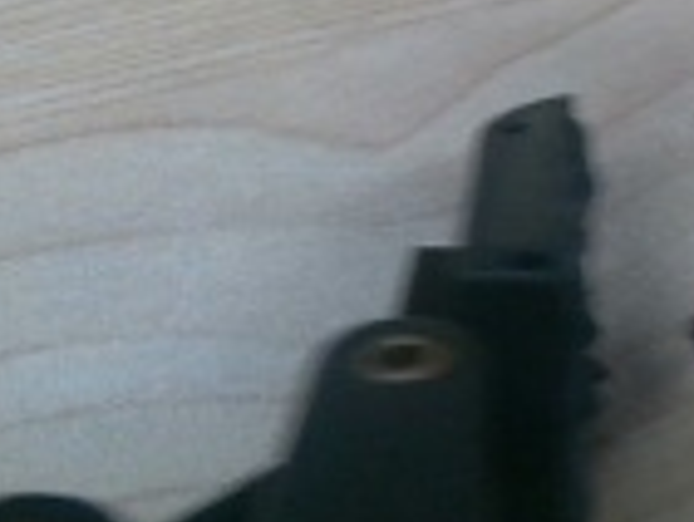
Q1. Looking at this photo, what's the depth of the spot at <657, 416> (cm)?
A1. 11.4

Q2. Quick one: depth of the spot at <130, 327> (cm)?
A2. 12.6

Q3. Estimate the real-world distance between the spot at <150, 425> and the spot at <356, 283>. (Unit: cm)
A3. 2.6

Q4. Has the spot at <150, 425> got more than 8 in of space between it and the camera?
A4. Nope

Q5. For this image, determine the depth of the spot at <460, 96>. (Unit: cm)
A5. 13.1

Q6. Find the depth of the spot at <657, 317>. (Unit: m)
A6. 0.117

